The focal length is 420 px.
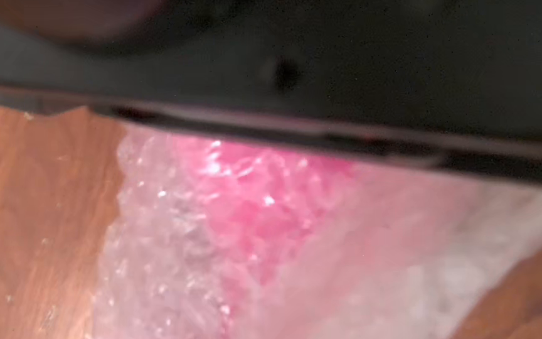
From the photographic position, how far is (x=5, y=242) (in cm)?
14.7

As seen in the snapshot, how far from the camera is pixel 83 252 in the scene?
149 mm

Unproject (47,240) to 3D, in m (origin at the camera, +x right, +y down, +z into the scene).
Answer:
(-0.086, 0.025, 0.148)

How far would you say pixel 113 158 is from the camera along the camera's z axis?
15.0cm

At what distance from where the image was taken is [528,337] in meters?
0.156

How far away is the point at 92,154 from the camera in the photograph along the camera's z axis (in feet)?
0.490

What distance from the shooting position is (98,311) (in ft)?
0.476

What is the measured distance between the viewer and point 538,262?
157mm

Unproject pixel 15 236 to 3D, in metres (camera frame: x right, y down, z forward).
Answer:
(-0.099, 0.024, 0.148)

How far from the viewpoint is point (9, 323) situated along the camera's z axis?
5.79 inches

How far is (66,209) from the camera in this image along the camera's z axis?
0.149 meters
